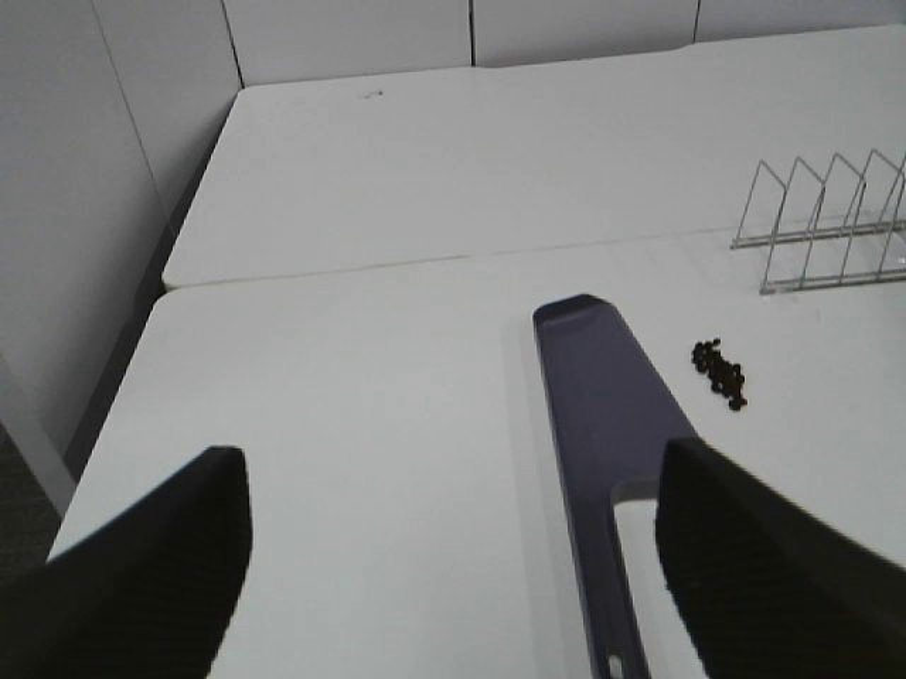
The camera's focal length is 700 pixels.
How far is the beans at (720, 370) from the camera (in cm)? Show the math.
Real size ≈ 6.3 cm
Opposite edges: (700, 342), (745, 404)
Size in pixels = √((745 - 700)² + (404 - 342)²) = 77 px
Depth = focal length · real size / size in pixels = 700 · 6.3 / 77 = 57.3 cm
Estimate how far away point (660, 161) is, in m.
0.785
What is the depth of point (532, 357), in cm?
56.7
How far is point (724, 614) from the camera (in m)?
0.097
